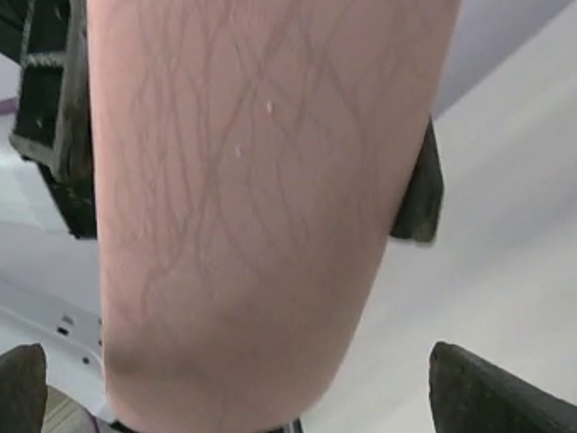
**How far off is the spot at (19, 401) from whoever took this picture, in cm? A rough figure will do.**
Approximately 12 cm

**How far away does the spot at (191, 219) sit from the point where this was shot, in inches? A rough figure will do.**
Approximately 5 in

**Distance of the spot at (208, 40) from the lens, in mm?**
Approximately 105 mm

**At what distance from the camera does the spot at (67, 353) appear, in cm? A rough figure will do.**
Approximately 45 cm

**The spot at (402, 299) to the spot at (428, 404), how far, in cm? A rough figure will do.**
Approximately 12 cm

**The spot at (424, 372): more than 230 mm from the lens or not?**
Yes

